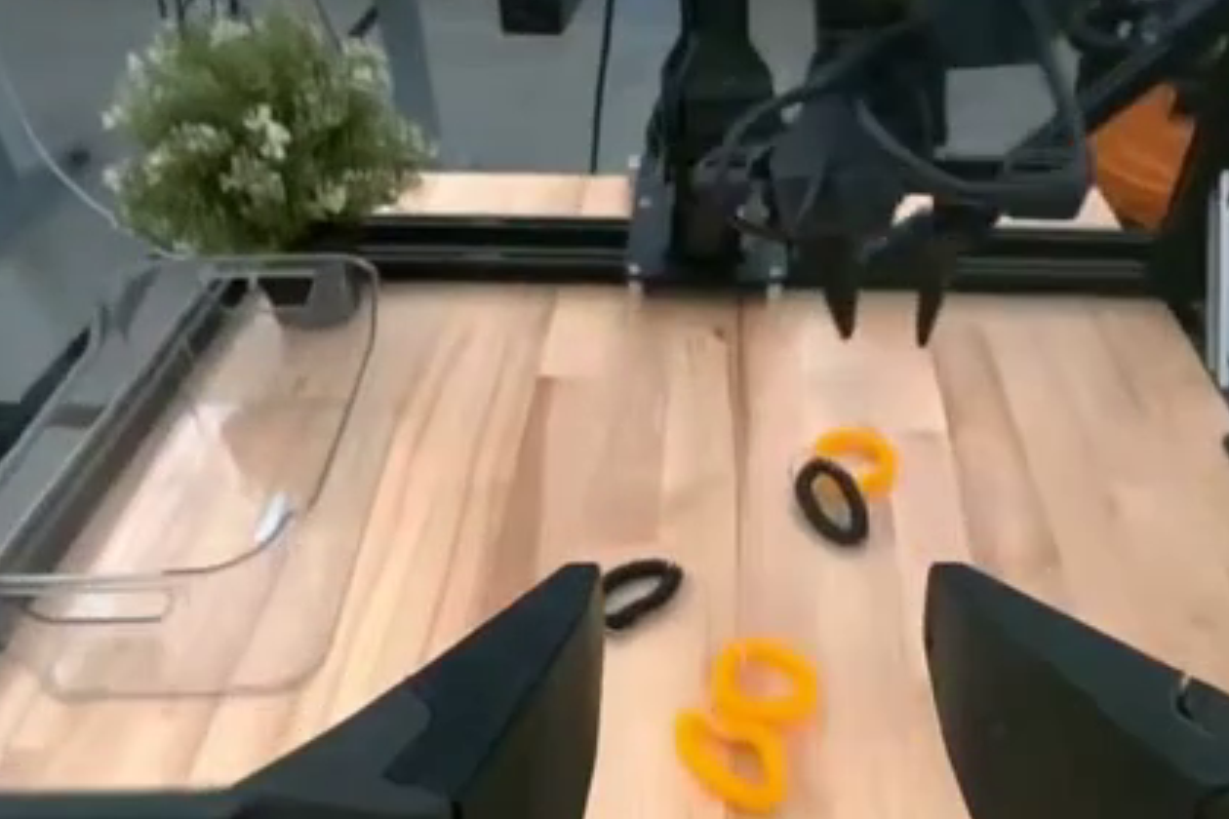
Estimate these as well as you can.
If the black spring keychain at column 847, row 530 were moved slightly leftward in the frame, would it get farther from the potted plant in the image? Format: JSON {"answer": "no"}
Which direction should a lid resting on the potted plant be shifted in the image to cover the black spring keychain instead, right or left? Format: JSON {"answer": "right"}
